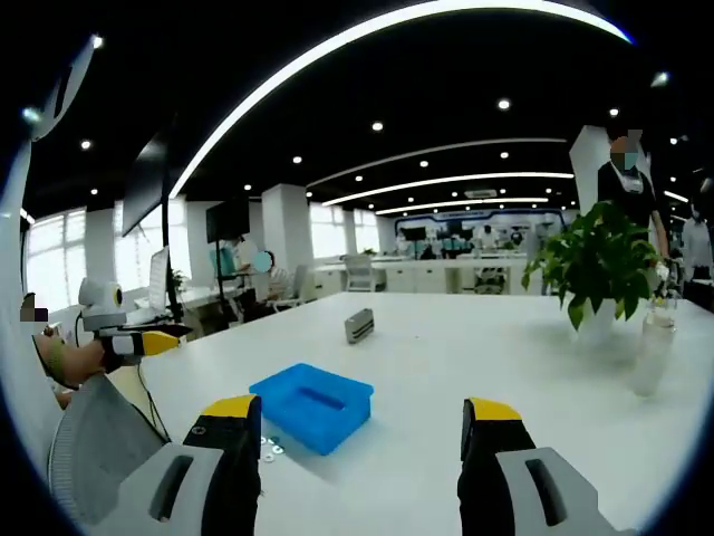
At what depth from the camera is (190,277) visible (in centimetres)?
348.1

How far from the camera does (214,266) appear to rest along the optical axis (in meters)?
1.829

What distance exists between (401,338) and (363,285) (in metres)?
2.657

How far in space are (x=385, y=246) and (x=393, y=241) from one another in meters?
0.236

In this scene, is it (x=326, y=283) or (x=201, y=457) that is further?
(x=326, y=283)

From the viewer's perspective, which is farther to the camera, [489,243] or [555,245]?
[489,243]

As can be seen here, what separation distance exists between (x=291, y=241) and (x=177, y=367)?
12.832 feet

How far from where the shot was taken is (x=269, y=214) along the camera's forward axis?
162.39 inches

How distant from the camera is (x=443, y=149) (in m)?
3.144

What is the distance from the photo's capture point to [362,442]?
26.4 cm

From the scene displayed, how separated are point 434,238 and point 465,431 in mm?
5481

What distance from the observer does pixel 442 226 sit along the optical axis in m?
5.120

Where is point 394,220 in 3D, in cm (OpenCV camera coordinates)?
(85.5, -163.2, 569.4)

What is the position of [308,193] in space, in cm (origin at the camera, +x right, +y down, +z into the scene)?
(-118.9, -211.6, 503.4)

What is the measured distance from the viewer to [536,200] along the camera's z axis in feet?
12.696

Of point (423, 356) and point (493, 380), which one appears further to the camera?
point (423, 356)

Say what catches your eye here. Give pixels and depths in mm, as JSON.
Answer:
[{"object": "washers", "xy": [275, 449], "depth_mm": 246}, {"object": "blue container", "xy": [314, 405], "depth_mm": 350}]

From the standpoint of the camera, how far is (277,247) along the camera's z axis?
162.70 inches
